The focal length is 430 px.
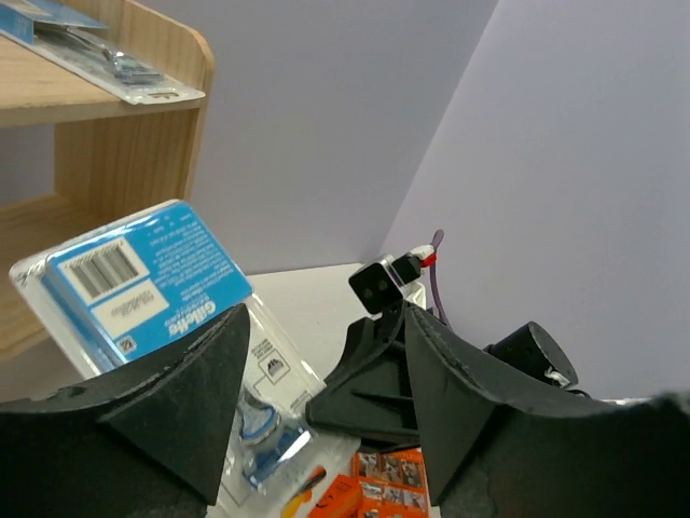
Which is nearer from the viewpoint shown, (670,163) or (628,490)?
(628,490)

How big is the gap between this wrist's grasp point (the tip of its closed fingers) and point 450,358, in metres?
0.062

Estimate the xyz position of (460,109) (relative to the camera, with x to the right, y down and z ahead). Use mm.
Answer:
(266, -347, 952)

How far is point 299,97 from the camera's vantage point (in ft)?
2.415

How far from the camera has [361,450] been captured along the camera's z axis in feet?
0.973

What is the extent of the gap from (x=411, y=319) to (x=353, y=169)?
81.8 centimetres

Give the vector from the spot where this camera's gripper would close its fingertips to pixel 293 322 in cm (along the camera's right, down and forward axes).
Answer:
(-9.4, 10.0, 70.6)

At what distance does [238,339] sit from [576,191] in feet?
2.692

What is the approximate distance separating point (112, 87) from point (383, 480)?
0.553 meters

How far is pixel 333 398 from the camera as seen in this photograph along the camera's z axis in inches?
9.96

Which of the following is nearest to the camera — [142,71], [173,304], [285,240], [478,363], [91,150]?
[478,363]

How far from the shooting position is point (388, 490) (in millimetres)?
563

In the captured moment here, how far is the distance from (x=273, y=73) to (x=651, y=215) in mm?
669

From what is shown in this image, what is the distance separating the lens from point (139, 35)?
434mm

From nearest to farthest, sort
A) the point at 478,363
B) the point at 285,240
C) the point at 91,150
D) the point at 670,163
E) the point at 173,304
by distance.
the point at 478,363, the point at 173,304, the point at 91,150, the point at 670,163, the point at 285,240

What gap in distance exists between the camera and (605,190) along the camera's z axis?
0.750 meters

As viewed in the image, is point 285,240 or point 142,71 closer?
point 142,71

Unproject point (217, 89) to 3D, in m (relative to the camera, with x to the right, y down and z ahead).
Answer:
(-0.192, -0.267, 0.644)

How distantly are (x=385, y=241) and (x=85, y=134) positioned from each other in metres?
0.784

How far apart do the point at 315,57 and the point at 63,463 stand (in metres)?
0.750

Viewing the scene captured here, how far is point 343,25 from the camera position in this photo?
0.698 metres

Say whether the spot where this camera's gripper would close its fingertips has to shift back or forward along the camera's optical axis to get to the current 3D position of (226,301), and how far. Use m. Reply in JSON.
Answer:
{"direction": "forward", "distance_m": 0.087}

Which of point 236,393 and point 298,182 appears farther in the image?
point 298,182

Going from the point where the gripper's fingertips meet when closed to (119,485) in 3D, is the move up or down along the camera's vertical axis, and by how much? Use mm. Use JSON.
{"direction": "down", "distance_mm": 17}

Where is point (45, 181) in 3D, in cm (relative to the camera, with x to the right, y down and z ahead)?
(-41.7, -11.5, 58.8)

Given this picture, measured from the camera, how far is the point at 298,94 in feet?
2.396

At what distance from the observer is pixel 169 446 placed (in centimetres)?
8.0
